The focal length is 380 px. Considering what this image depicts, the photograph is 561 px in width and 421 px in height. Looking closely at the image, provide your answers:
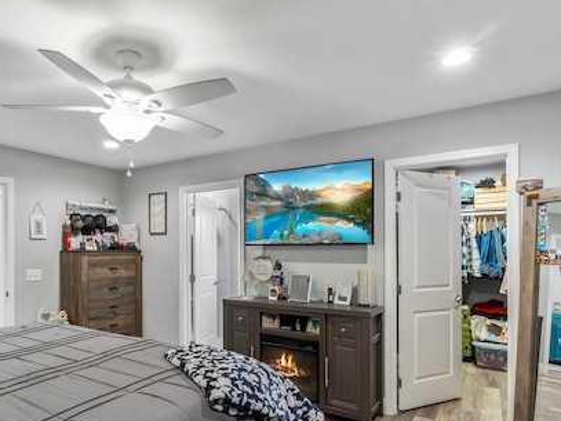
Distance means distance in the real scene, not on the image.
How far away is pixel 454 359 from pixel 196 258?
2833 millimetres

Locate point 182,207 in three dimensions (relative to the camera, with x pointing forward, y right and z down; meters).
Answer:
(4.46, -1.19, -0.03)

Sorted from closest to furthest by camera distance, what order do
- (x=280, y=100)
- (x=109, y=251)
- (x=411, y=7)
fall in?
(x=411, y=7) < (x=280, y=100) < (x=109, y=251)

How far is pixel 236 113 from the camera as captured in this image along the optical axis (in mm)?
3083

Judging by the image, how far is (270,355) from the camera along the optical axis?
3.40 m

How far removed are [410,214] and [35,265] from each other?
379 cm

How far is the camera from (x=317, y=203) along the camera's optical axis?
3.67 m

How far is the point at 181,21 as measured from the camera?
1793 mm

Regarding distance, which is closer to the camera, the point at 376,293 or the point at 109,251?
the point at 376,293

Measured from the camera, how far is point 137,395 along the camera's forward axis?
53.7 inches

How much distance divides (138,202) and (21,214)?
1.42 m

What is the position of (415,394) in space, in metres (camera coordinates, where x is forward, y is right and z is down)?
(3.35, 1.12, 1.56)

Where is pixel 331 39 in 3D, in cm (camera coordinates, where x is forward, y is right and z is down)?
(209, 24, -86)

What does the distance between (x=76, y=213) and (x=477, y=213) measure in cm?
471

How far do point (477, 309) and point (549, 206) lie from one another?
2.65 meters

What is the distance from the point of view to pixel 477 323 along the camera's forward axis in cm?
483

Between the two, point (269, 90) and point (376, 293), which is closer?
point (269, 90)

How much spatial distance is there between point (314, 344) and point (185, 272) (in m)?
1.91

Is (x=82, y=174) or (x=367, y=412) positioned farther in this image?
(x=82, y=174)

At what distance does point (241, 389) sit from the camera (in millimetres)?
1499

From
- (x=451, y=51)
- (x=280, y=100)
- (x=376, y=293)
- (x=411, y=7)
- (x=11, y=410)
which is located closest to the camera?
(x=11, y=410)

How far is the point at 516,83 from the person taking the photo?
281 cm

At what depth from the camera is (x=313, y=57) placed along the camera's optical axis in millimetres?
2265
